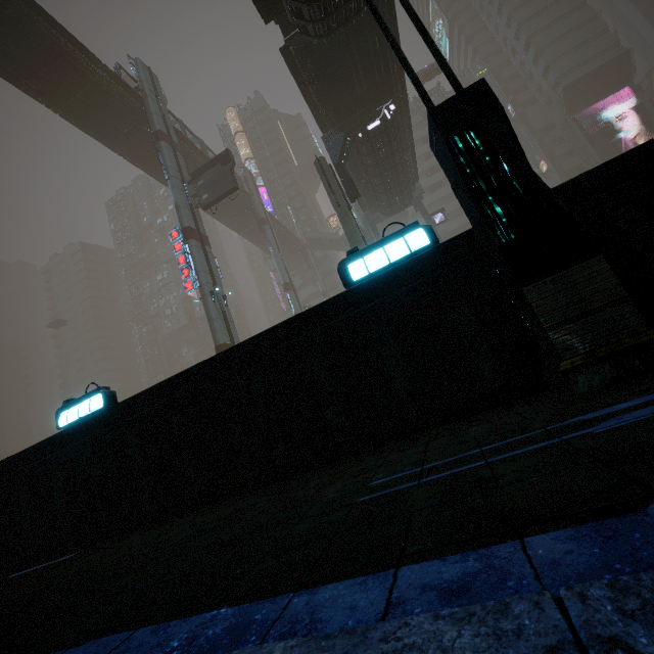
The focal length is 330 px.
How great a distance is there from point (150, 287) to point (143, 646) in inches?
3411

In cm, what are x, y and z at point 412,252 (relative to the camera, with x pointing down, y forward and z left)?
(-94, 413, -108)

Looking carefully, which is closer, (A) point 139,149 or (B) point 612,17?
(A) point 139,149

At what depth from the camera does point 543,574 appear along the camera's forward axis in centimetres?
84

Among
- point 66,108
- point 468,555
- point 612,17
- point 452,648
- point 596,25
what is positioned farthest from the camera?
point 612,17

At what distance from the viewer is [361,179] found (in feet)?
87.6

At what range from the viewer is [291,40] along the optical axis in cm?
1609

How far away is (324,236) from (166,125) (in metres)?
32.6

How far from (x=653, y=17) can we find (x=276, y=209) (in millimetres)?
79362

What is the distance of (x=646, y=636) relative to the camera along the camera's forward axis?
569 mm

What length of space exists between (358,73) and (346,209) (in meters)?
7.27

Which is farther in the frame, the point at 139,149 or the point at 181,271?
the point at 139,149

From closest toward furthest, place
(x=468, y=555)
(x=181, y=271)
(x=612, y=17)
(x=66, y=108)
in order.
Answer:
(x=468, y=555) < (x=181, y=271) < (x=66, y=108) < (x=612, y=17)

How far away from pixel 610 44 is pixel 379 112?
54.8 m

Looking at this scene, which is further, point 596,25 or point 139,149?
point 596,25

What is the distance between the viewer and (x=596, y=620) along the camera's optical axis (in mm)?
634

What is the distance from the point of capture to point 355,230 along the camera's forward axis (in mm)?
18719

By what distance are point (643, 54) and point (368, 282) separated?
341ft

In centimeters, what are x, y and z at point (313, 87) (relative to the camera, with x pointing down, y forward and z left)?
(-1332, 1817, 77)

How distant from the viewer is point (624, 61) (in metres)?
47.8

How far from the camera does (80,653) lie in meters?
1.44

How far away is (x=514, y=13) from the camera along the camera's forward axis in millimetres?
53500

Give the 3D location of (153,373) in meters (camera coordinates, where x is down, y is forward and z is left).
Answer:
(10.52, 74.00, 39.20)
